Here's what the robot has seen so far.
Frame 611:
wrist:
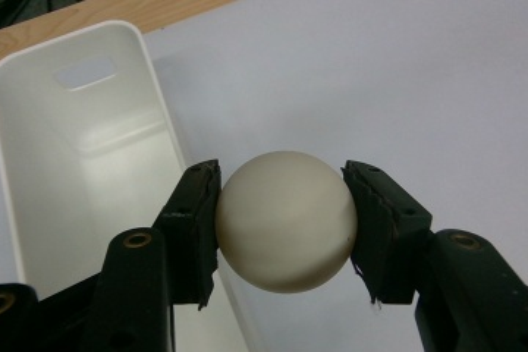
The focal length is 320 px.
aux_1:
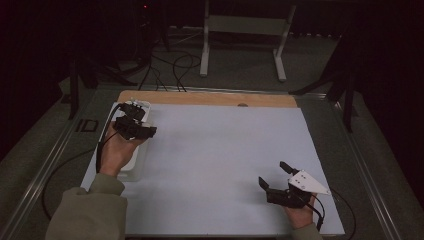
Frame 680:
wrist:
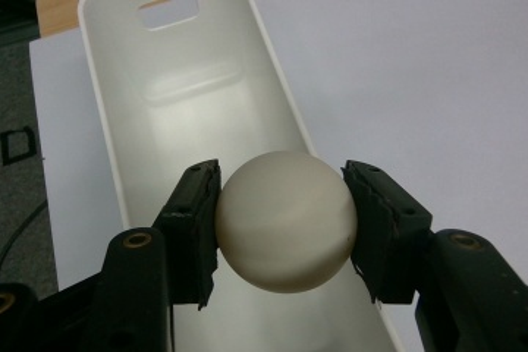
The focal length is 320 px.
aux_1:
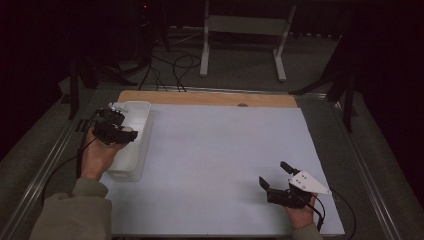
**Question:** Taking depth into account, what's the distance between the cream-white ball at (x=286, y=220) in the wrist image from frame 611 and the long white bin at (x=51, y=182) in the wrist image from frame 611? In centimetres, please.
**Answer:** 19

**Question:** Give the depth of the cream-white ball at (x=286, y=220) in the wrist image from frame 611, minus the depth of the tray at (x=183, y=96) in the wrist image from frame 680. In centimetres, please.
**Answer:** -18

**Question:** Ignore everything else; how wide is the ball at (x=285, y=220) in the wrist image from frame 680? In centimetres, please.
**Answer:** 4

